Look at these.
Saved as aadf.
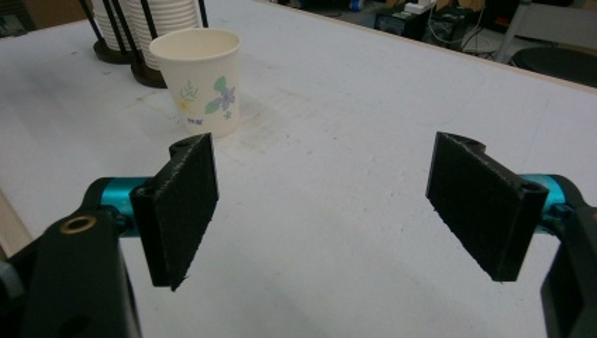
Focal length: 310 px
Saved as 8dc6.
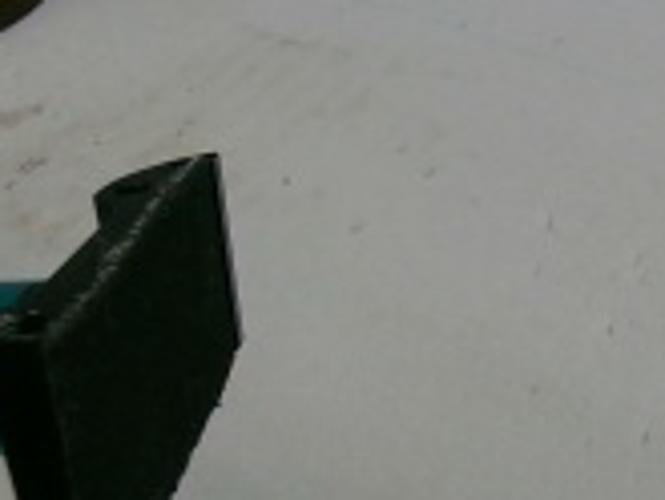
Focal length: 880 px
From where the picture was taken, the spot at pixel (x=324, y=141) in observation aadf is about 287 mm away.
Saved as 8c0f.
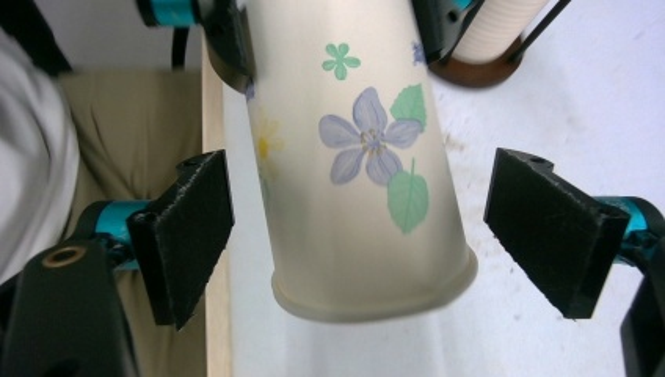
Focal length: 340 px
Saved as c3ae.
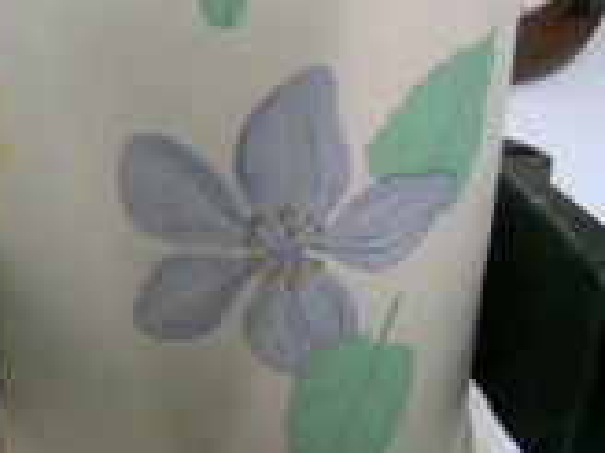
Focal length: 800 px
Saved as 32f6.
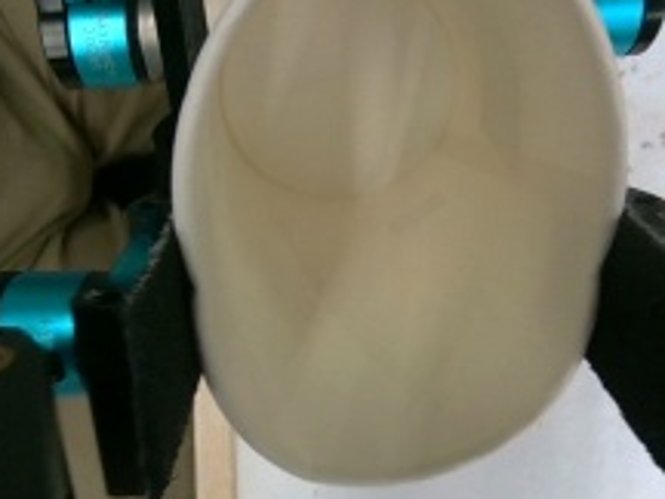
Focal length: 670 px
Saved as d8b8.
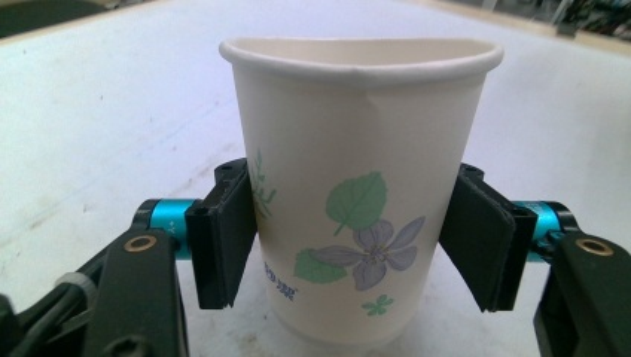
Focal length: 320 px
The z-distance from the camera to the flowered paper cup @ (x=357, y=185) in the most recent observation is 63 mm.
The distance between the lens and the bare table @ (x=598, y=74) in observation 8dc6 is 301 mm.
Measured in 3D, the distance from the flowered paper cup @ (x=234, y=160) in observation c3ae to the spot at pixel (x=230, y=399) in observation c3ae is 26 mm.
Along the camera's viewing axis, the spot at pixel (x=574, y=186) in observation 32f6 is 100 mm out.
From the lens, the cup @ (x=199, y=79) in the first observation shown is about 239 mm away.
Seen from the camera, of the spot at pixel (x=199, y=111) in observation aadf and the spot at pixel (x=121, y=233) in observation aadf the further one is the spot at pixel (x=199, y=111) in observation aadf.
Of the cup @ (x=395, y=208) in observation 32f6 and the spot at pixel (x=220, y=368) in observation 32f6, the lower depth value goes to the spot at pixel (x=220, y=368) in observation 32f6.
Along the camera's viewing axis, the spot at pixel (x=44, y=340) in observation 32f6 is 76 mm out.
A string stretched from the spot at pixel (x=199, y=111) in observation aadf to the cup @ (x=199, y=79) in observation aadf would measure 32 mm.
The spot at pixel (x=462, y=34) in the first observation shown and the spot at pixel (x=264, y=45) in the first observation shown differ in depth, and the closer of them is the spot at pixel (x=264, y=45) in the first observation shown.
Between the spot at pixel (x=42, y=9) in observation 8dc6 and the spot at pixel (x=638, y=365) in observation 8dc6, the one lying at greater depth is the spot at pixel (x=42, y=9) in observation 8dc6.
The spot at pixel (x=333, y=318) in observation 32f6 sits 116 mm from the camera.
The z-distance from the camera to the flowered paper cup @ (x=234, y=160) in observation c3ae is 70 mm.
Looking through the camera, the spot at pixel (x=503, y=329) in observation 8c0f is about 231 mm away.
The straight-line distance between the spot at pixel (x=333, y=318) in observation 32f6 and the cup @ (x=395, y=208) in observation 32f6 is 33 mm.
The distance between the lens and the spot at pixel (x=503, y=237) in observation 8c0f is 98 mm.
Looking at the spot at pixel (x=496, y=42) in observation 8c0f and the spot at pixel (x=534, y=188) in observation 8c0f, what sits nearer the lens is the spot at pixel (x=534, y=188) in observation 8c0f.
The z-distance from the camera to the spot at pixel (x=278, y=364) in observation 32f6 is 101 mm.
